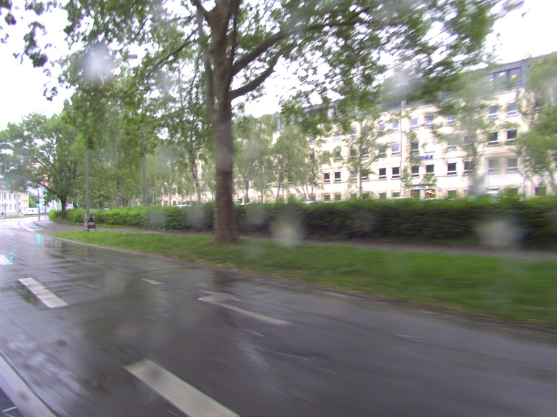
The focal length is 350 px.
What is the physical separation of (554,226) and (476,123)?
16034 mm

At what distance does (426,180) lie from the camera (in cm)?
4544

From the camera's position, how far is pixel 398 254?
9.51 m

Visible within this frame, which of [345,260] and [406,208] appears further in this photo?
[406,208]

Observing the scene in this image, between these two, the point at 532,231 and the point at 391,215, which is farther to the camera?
the point at 391,215

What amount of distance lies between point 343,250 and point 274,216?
6171 mm

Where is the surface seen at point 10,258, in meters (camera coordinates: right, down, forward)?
(-9.41, 1.69, 11.62)

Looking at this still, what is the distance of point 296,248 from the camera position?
11.4 meters

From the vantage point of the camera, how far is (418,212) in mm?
12804

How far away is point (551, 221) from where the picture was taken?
10.7 m

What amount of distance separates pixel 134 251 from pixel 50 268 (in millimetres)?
3644

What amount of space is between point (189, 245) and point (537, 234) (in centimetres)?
1150

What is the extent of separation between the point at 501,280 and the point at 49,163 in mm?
44323

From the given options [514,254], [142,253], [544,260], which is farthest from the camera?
[142,253]

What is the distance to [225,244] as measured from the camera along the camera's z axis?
11.8 metres

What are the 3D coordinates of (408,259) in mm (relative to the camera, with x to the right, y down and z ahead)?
(3286, 1261, 9044)

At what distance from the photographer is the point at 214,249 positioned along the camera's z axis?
11.6 metres

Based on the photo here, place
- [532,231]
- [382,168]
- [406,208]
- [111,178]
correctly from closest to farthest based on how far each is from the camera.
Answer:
[532,231], [406,208], [111,178], [382,168]

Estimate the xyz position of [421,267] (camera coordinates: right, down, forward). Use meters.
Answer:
(3.24, 1.29, 8.14)

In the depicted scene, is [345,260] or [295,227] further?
[295,227]

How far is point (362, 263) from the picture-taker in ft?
29.0

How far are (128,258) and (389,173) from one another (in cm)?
5019

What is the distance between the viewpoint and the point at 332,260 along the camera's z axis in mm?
9546
